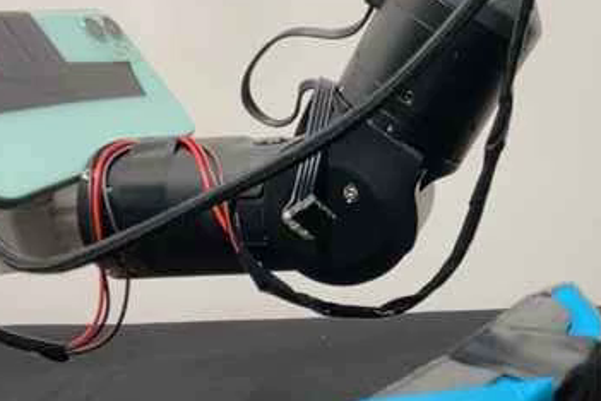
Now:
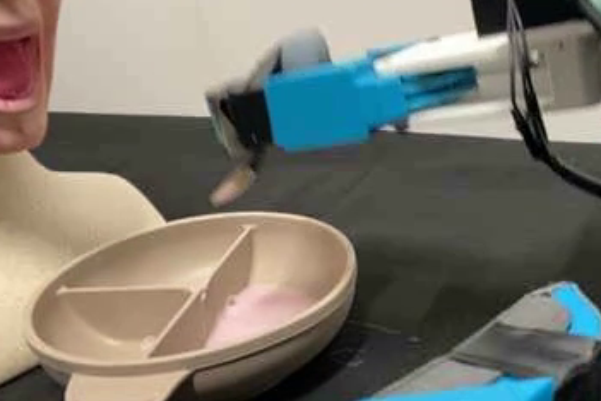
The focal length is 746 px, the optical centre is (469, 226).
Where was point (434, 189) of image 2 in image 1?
[174, 384]
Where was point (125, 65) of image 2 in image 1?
out of view
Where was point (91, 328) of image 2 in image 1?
out of view
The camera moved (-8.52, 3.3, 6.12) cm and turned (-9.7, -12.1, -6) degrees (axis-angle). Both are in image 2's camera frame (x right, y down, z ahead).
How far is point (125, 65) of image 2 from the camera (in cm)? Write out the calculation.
Match in image 1: out of view, so can't triangulate
Estimated depth ≈ 87.0 cm
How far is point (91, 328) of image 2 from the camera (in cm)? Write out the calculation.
Match in image 1: out of view, so can't triangulate
Estimated depth ≈ 43.3 cm
